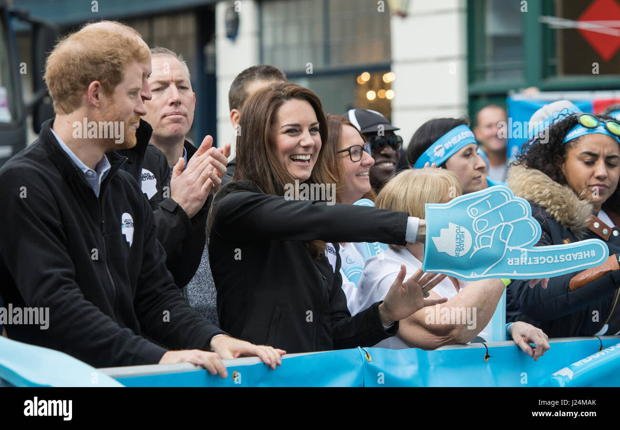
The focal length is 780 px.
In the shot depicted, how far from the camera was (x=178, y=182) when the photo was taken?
313cm

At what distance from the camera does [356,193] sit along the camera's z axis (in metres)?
4.27

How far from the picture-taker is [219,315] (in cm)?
296

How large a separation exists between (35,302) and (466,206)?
138 cm

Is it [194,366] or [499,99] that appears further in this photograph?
[499,99]

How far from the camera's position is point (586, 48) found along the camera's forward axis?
8859 mm

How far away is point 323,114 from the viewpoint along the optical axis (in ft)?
10.5

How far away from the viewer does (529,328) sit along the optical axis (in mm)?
3117

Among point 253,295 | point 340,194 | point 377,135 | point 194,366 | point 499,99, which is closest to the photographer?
point 194,366

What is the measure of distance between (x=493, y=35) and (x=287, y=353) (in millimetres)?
7337

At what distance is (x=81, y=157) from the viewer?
246 centimetres

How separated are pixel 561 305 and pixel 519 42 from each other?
258 inches

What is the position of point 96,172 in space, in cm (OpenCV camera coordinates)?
(-69, -14, 252)

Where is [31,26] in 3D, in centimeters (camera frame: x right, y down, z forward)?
(-272, -184, 759)

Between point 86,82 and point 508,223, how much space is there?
1.46 metres

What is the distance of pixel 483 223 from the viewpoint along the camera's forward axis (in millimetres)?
2578

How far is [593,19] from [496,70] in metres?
1.21

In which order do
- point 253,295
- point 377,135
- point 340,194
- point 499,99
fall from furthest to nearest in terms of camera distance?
point 499,99
point 377,135
point 340,194
point 253,295

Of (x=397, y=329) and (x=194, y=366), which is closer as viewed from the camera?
(x=194, y=366)

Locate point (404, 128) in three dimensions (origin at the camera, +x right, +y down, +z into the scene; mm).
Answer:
(1169, -1069, 9602)

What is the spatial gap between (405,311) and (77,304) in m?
1.25

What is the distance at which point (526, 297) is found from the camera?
3.37 metres

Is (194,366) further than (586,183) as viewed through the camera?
No
